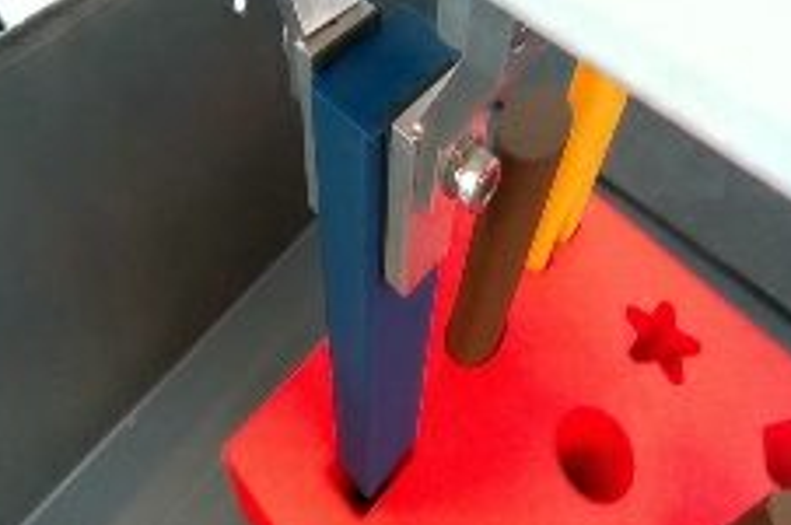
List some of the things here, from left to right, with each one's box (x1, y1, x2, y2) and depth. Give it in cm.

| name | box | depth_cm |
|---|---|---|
| brown cylinder peg | [444, 88, 574, 368] | 18.6 |
| yellow peg | [525, 63, 626, 270] | 22.6 |

